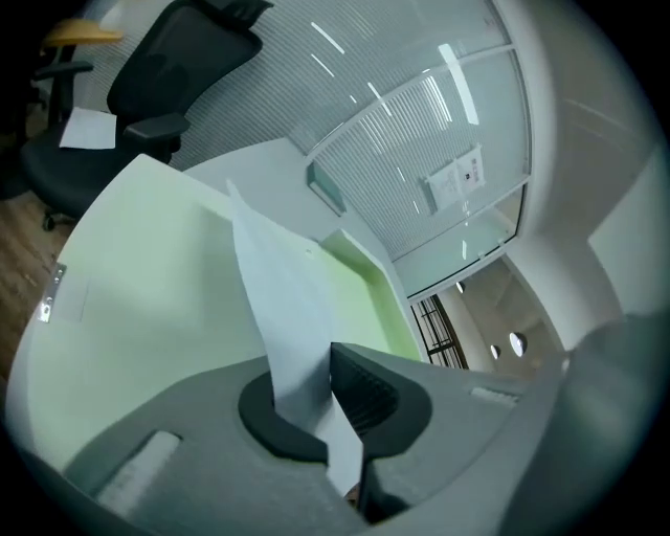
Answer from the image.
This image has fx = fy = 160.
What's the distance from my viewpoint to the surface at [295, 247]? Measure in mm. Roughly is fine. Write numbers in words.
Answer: Two hundred forty-seven millimetres.
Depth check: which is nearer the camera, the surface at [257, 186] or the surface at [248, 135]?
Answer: The surface at [257, 186].
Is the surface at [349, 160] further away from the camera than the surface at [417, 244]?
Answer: No.
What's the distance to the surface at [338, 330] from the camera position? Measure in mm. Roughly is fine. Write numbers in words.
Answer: Two hundred twenty-seven millimetres.
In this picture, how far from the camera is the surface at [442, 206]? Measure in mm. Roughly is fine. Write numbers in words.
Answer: One thousand twenty-six millimetres.
